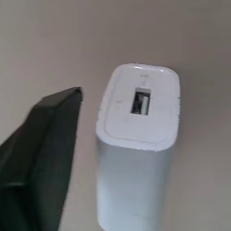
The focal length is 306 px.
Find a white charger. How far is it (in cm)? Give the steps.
Position in the image: (136, 151)
Edge pixels: (97, 145), (171, 154)
Apparent size = √((171 - 97)² + (154 - 145)²) = 75 px
True size ≈ 2.1 cm
Depth = focal length · true size / apparent size = 306 · 2.1 / 75 = 8.6 cm
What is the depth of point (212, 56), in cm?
10.3
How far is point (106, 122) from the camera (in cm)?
9.0
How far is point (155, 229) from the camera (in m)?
0.103
